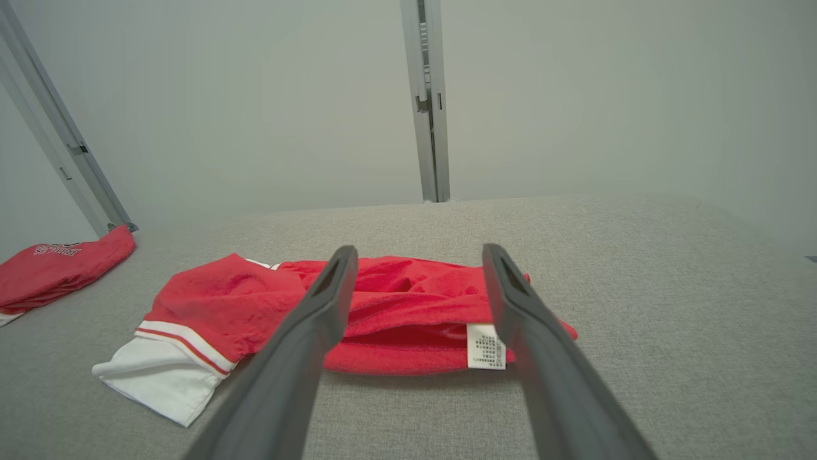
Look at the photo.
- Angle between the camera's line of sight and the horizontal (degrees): 31°
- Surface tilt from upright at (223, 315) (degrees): 53°
